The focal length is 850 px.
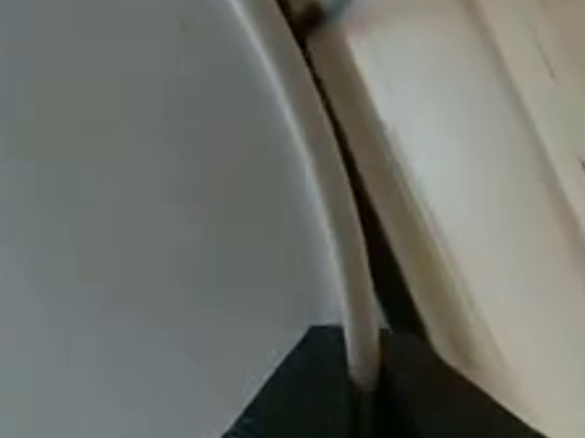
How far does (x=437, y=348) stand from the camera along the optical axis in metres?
0.381

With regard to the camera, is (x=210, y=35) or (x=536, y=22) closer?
(x=210, y=35)

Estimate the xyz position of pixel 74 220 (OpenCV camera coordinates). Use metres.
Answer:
(-0.032, 0.000, 0.125)

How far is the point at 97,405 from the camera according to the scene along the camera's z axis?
13.2 centimetres

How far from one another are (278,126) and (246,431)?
0.042 m

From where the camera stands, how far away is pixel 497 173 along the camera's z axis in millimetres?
338

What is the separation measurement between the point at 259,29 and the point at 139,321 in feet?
0.166

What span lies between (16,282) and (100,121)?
3.2 cm

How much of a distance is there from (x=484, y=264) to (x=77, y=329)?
24.8 cm

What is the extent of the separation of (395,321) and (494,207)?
3.24 inches

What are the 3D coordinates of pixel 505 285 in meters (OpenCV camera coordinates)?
(0.087, 0.027, 0.346)

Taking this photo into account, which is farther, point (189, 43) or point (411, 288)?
point (411, 288)

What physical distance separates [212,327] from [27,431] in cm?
4.3

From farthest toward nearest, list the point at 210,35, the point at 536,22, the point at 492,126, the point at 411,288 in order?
the point at 411,288, the point at 492,126, the point at 536,22, the point at 210,35

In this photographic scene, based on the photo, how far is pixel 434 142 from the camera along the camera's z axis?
361 millimetres

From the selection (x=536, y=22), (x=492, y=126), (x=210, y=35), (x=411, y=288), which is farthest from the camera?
(x=411, y=288)

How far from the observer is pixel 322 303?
0.358ft

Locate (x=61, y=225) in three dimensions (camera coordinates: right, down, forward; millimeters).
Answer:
(-34, 1, 126)

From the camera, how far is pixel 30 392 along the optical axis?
0.448ft

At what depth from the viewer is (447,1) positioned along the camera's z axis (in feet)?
1.118

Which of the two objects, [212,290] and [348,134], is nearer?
[212,290]

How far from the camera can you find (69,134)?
0.396 ft

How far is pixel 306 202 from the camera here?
0.106 meters
